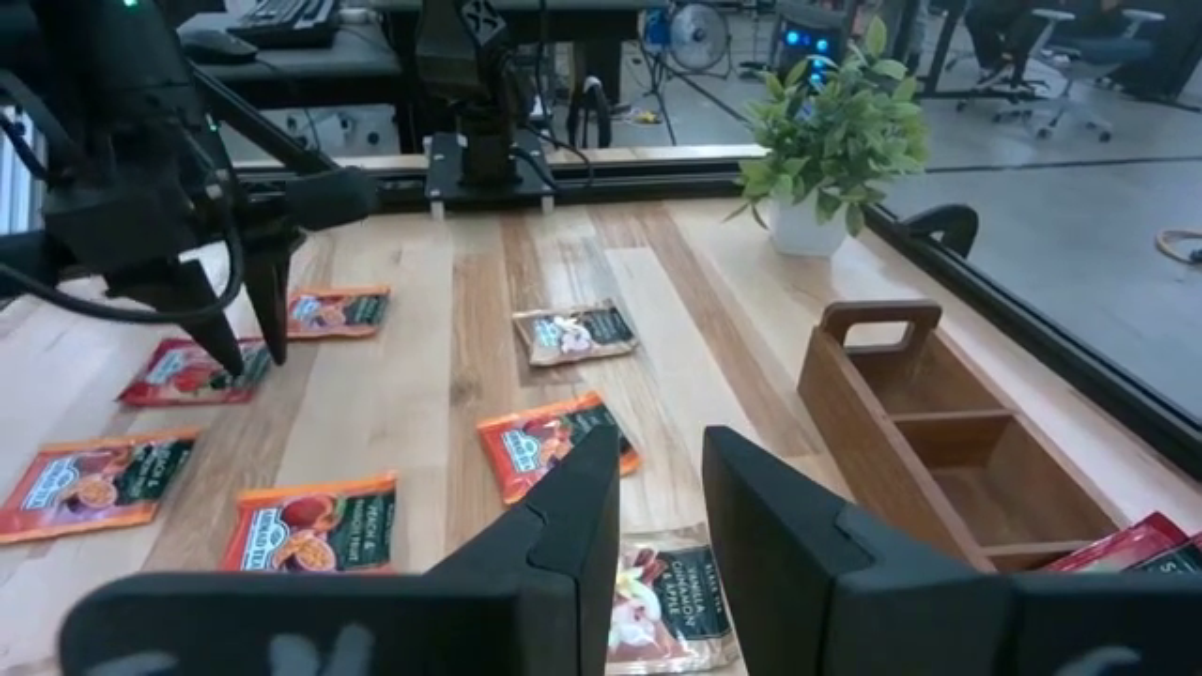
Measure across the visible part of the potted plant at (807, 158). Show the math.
Real span ≈ 14.5 cm
Endpoints: (742, 196), (912, 100)
Span in pixels = √((912 − 742)² + (196 − 100)²) = 195 px
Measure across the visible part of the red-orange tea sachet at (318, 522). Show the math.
Real span ≈ 7.2 cm
Endpoints: (237, 522), (391, 522)
Span in pixels = 391 − 237 = 154 px
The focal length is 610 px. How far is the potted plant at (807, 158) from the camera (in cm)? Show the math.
Distance = focal length × real span ÷ span in pixels = 610 × 14.5 ÷ 195 = 45.4 cm
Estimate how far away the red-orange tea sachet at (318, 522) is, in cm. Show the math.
Distance = focal length × real span ÷ span in pixels = 610 × 7.2 ÷ 154 = 28.5 cm
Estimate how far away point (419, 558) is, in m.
0.279
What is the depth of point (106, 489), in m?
0.302
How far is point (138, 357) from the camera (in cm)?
39.5
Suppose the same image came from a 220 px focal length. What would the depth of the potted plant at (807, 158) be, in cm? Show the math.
Distance = focal length × real span ÷ span in pixels = 220 × 14.5 ÷ 195 = 16.4 cm
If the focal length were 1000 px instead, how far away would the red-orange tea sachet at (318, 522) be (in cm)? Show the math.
Distance = focal length × real span ÷ span in pixels = 1000 × 7.2 ÷ 154 = 46.8 cm
